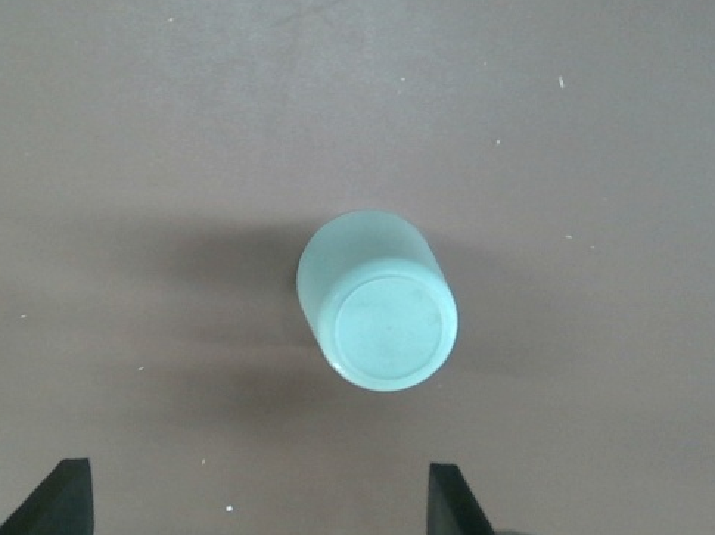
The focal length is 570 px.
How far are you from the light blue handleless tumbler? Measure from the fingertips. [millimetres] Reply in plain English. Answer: Something like 87 mm.
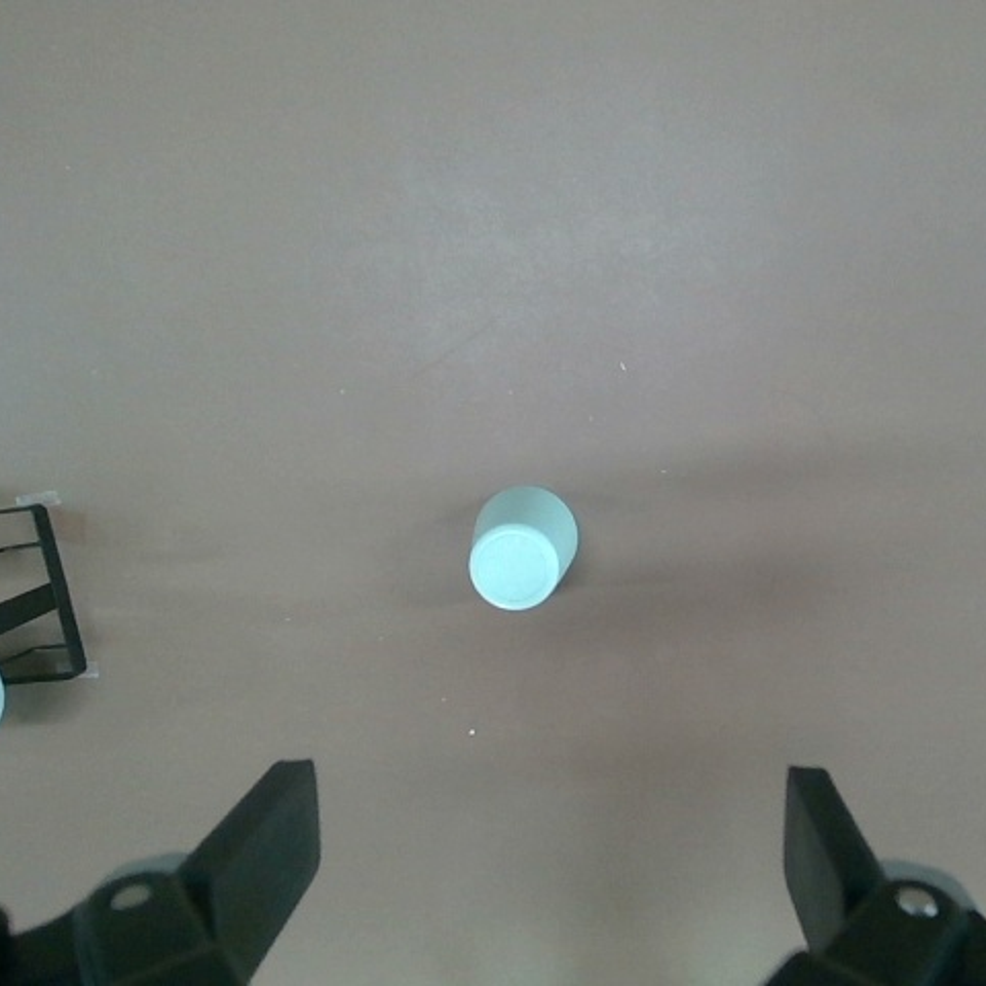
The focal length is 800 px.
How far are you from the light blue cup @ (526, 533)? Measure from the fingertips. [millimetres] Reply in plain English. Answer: Something like 336 mm.
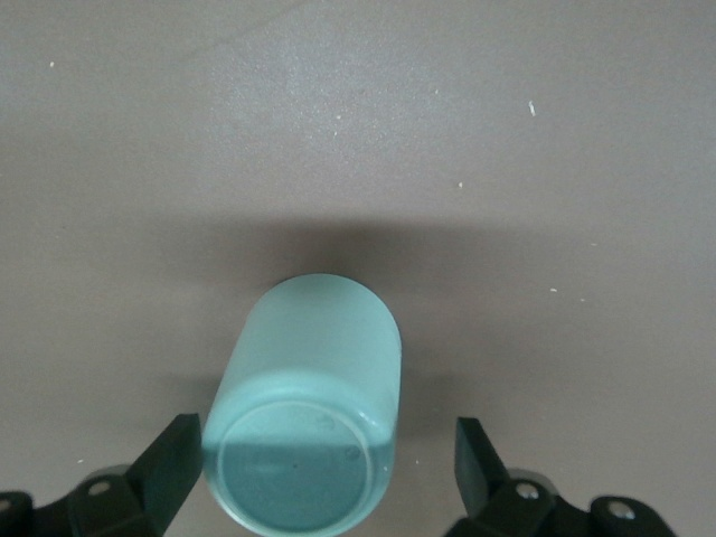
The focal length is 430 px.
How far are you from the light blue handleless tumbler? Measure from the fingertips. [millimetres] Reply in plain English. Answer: Something like 48 mm.
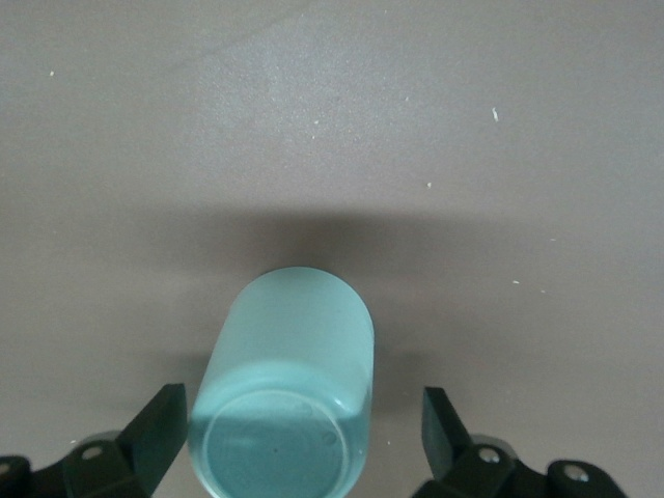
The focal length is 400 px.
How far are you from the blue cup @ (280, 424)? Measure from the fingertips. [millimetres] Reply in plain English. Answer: Something like 47 mm.
